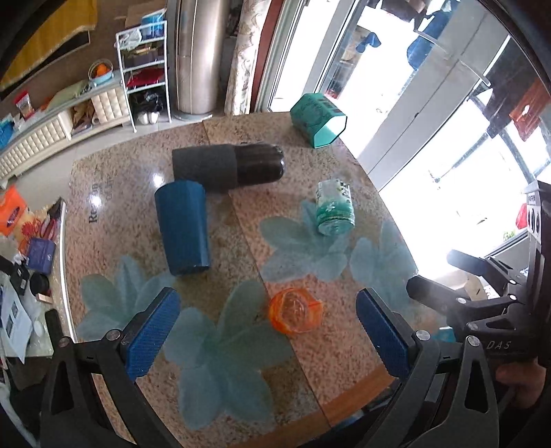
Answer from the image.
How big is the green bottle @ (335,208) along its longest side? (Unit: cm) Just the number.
9.7
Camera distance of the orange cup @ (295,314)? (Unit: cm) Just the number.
29.3
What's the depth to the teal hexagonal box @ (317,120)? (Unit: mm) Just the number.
383
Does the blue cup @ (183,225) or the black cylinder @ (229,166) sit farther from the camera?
black cylinder
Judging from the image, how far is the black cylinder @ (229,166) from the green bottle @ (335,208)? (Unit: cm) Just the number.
17.0
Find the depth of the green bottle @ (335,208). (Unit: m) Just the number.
0.313
